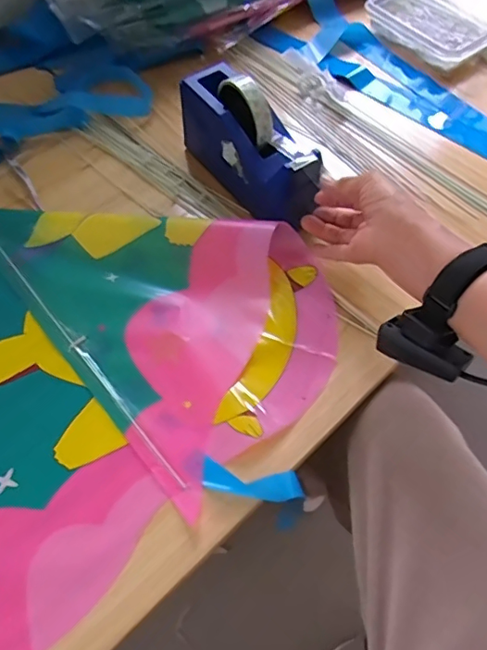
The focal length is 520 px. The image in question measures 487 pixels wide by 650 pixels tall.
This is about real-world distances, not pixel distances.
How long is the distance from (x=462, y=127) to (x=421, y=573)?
53.7cm

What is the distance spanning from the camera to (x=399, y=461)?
0.485 metres

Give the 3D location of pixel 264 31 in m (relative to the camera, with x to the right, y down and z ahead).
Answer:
(0.032, -0.452, 0.804)

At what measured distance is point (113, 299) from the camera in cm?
56.1

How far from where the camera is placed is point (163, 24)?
756 millimetres

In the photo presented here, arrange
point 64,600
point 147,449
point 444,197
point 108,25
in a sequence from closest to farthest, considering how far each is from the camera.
point 64,600 → point 147,449 → point 444,197 → point 108,25

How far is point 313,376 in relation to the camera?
520 millimetres

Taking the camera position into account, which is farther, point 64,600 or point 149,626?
point 149,626

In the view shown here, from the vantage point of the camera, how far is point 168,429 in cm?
49.4

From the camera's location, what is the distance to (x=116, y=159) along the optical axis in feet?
2.213

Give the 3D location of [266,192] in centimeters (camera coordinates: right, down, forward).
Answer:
(2.4, -14.2, 55.7)

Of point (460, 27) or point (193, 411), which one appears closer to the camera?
point (193, 411)

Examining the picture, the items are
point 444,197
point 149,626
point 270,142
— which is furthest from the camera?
point 149,626

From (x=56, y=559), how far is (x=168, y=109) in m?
0.573

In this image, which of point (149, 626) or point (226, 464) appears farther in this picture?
point (149, 626)

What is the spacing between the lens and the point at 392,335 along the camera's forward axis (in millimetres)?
422

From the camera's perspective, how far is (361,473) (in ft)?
1.604

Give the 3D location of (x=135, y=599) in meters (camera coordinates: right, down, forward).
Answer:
(-0.088, 0.224, 0.425)

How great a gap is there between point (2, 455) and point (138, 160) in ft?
1.288

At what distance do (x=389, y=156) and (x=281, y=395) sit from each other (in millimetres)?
361

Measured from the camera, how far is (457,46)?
748mm

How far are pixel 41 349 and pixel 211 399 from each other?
0.187 meters
